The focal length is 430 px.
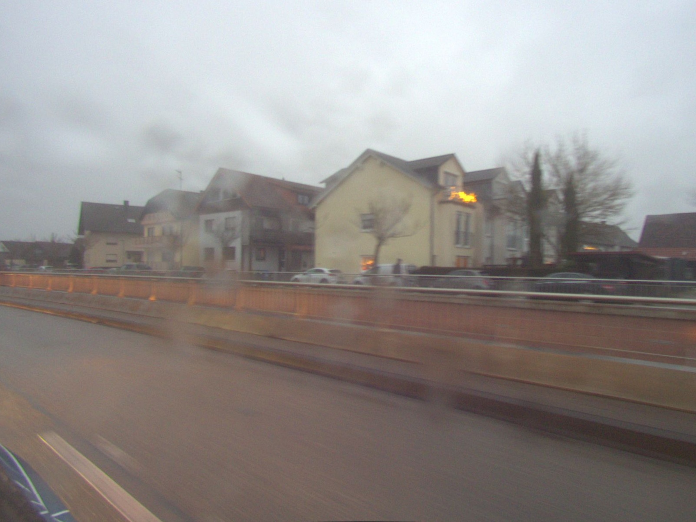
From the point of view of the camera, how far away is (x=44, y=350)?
7.88 m

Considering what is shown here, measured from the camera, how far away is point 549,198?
2649 centimetres

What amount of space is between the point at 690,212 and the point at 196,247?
2381 inches

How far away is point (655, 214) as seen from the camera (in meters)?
55.6

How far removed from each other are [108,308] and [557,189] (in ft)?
85.8

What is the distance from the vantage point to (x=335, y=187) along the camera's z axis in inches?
1272

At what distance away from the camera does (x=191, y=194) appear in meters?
53.4

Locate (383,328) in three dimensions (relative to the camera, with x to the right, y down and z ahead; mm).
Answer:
(1424, 2574, 17086)

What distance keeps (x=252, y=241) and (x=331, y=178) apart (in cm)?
986

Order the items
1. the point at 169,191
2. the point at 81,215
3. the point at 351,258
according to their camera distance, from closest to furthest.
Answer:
the point at 351,258
the point at 169,191
the point at 81,215

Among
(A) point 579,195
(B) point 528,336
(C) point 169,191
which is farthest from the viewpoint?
(C) point 169,191

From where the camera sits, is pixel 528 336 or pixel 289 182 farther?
pixel 289 182

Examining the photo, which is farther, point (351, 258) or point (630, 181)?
point (351, 258)

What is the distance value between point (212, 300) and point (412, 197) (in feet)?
65.0

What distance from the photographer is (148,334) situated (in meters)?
9.95

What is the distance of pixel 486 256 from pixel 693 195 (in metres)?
18.7

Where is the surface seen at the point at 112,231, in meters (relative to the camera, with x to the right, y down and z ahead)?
(-36.18, -4.48, 68.74)

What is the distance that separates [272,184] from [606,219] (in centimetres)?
3003

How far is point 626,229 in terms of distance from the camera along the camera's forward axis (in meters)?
25.0

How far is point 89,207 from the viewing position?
7181 cm

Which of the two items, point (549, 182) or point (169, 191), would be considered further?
point (169, 191)

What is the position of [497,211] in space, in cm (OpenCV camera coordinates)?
(1093, -350, 3114)

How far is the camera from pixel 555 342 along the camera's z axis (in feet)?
41.4
